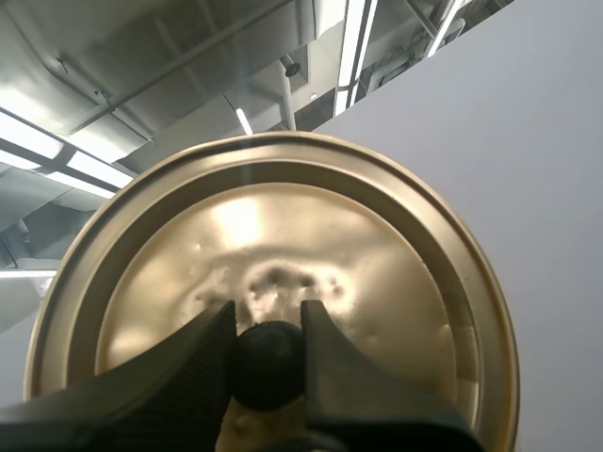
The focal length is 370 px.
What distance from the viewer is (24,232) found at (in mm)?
2156

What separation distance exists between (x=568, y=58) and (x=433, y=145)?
173mm

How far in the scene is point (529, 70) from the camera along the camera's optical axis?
0.38 meters

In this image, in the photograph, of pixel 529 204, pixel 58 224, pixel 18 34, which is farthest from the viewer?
pixel 58 224

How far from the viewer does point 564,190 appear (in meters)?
0.33

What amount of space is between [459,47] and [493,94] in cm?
6.9

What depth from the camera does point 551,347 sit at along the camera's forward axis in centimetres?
29.8

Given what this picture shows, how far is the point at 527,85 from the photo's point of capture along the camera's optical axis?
370 mm

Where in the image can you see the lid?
[386,255]

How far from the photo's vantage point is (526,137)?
353 mm

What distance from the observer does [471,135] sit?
359mm

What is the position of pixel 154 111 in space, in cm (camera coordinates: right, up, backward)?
(-70.3, 51.9, -166.2)

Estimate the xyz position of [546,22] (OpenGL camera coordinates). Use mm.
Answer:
(258, 220, -392)

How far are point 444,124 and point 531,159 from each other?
88mm

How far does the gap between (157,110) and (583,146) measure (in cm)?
169.6

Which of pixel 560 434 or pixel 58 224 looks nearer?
pixel 560 434

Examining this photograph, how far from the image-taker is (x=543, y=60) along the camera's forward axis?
0.38 meters

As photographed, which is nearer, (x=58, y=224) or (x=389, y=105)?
(x=389, y=105)
